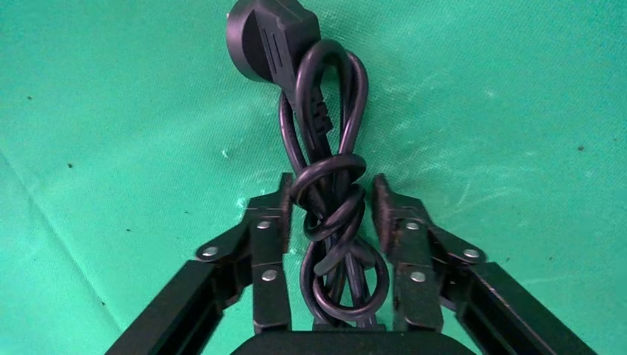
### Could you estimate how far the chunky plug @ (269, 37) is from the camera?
The chunky plug @ (269, 37) appears at a camera distance of 0.127 metres.

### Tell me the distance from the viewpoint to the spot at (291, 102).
By my estimate, the spot at (291, 102) is 0.139 metres from the camera.

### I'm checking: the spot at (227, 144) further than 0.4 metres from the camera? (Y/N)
N

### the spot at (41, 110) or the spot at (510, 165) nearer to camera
When the spot at (41, 110) and the spot at (510, 165) are compared by distance to the camera, the closer is the spot at (510, 165).

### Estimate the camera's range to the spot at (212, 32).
The depth of the spot at (212, 32) is 0.161 metres.

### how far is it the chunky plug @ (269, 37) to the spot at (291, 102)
Straight-line distance, the chunky plug @ (269, 37) to the spot at (291, 102): 0.027 metres.

